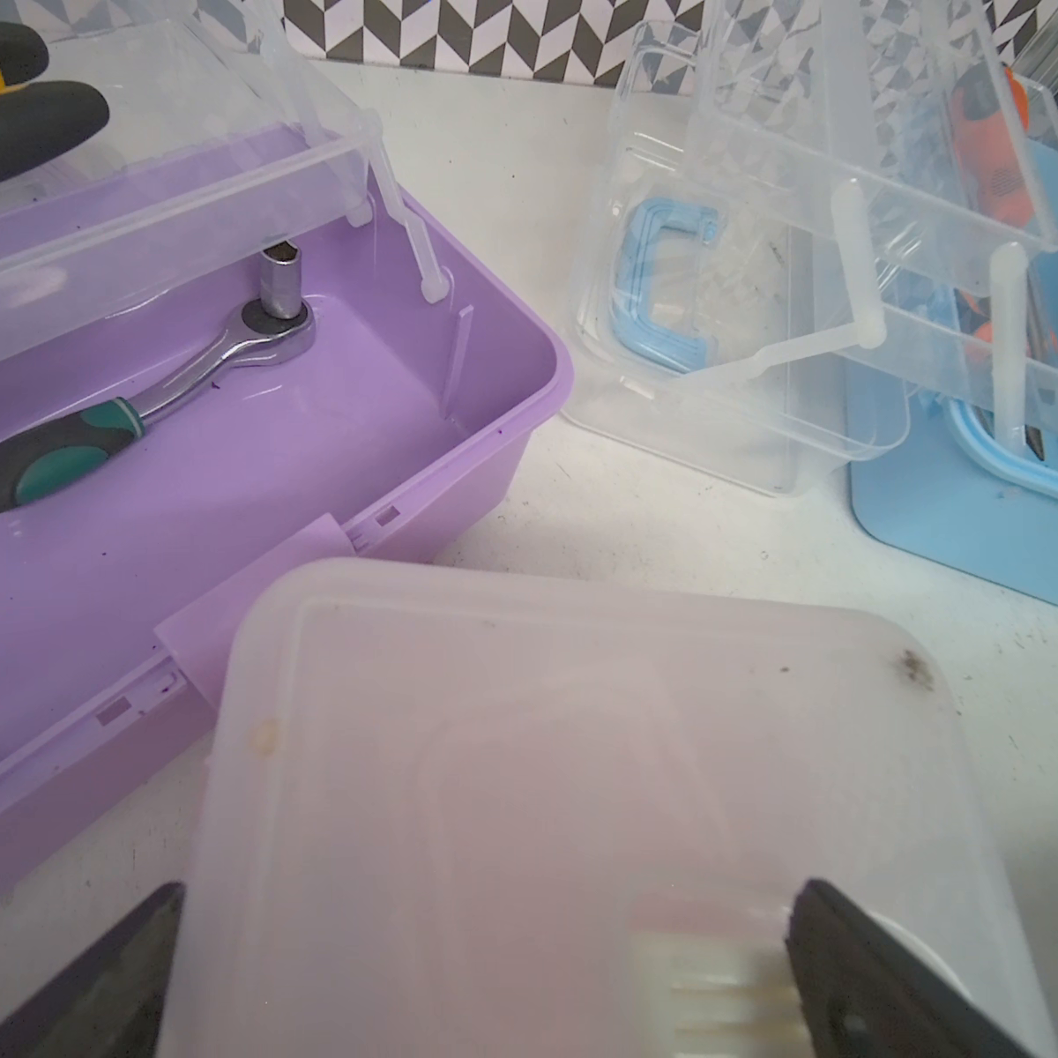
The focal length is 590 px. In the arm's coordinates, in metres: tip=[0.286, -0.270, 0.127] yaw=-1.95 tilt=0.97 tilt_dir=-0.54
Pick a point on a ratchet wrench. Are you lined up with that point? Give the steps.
Ratchet wrench: pixel (120, 422)
Spot straight below the gripper: (372, 883)
Offset right in the image ≈ -0.110 m
Offset up in the image ≈ 0.151 m
Image right, in the arm's axes = (cos(yaw), sin(yaw)) = (cos(-1.95), sin(-1.95)) = (-0.370, -0.929)
Image up, in the arm's axes = (-sin(yaw), cos(yaw)) = (0.929, -0.370)
Move = offset right × image right + offset up × image up = -0.110 × (-0.370, -0.929) + 0.151 × (0.929, -0.370) = (0.181, 0.046) m
Target = tip + move = (0.286, -0.270) + (0.181, 0.046) = (0.467, -0.224) m
Length of the move = √(0.181² + 0.046²) = 0.187 m
Lined up (within 0.02 m)? 0.187 ≥ 0.02, so no
